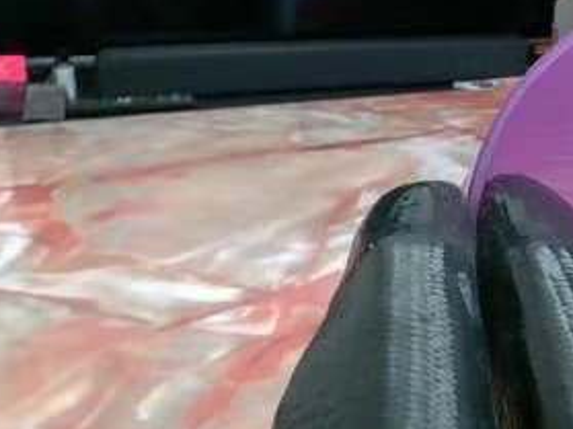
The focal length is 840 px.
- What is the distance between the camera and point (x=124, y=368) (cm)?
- 40.0 centimeters
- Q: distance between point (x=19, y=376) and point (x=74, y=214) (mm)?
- 189 millimeters
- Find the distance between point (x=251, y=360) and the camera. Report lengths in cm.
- 39.8 centimeters
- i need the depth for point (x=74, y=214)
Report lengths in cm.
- 57.1 centimeters
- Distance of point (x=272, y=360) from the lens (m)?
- 0.397 meters
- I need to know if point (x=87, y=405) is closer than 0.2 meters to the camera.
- no
